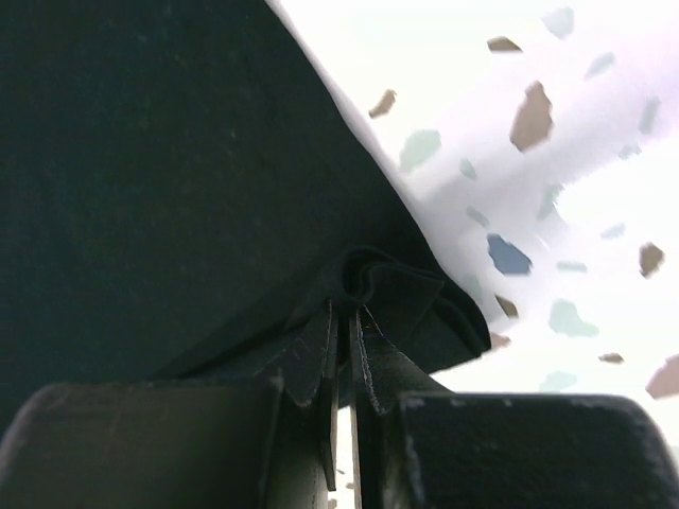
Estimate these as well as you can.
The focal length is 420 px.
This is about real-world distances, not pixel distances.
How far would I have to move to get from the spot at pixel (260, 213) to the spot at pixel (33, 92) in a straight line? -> Approximately 13.5 centimetres.
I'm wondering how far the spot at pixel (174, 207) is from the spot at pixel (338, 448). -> About 16.3 centimetres.
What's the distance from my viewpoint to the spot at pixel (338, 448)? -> 24.3 centimetres or so.
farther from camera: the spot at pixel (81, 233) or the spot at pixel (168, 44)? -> That would be the spot at pixel (81, 233).
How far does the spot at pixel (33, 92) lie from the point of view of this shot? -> It's about 21.0 centimetres away.
